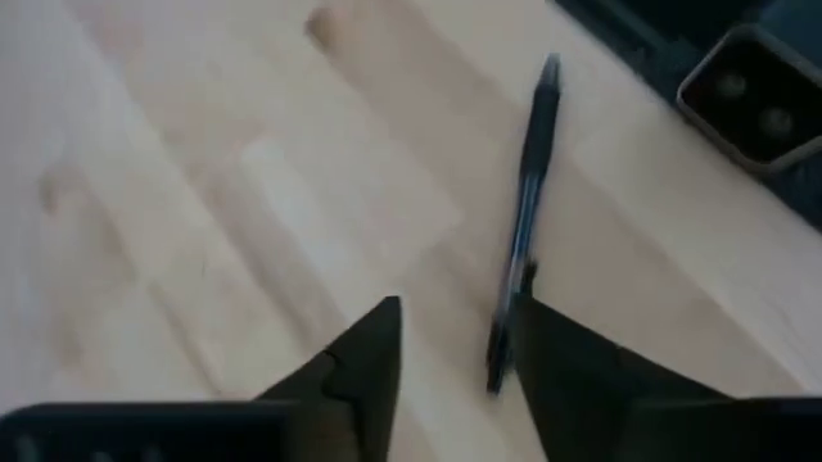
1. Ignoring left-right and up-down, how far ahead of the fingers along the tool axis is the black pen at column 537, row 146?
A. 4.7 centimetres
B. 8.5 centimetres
B
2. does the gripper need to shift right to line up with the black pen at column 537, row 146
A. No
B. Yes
B
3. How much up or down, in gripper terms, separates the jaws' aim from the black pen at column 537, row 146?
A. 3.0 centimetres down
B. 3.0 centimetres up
B
